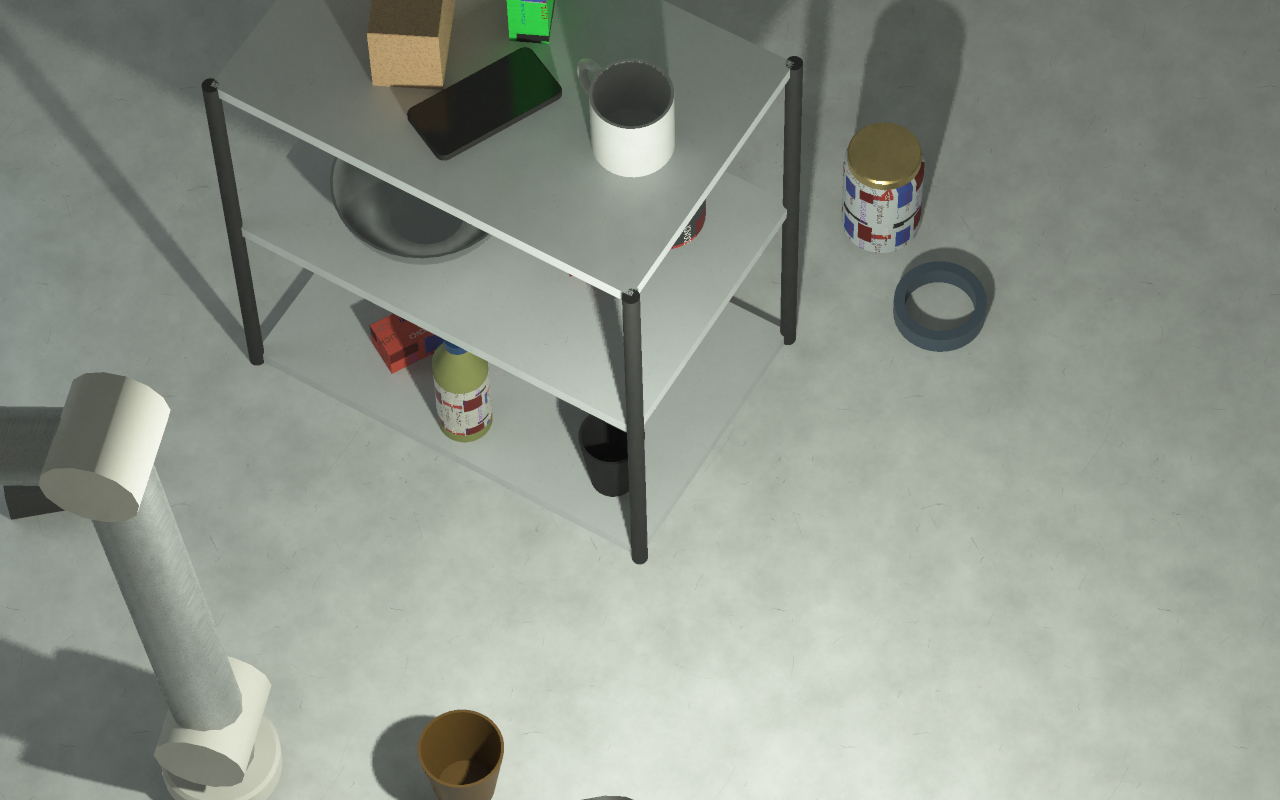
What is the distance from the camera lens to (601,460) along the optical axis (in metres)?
4.772

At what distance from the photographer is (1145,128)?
16.395 ft

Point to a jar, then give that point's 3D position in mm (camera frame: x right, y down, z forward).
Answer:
(882, 187), at (257, -225, 4808)

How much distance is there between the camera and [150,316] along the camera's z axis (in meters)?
4.895

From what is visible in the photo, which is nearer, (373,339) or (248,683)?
(248,683)

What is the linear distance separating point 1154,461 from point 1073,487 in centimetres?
9.2

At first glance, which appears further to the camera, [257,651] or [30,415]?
[257,651]

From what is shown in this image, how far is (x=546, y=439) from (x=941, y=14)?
70.5 cm

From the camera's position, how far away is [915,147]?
4824mm

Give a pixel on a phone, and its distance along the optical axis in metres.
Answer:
(484, 103), 4.393 metres

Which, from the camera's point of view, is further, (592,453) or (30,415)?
(592,453)

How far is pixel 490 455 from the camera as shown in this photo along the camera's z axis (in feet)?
15.692

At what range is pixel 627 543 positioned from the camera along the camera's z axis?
472.7cm

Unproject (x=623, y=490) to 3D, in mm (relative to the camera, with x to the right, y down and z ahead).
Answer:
(-17, 95, 4745)

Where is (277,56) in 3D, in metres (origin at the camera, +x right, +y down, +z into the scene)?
(-0.354, -0.336, 4.435)

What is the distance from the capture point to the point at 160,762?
452.3 cm

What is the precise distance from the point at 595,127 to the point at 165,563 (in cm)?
58.2

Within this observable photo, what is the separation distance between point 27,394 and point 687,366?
0.706 m

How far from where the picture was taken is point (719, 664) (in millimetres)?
4671
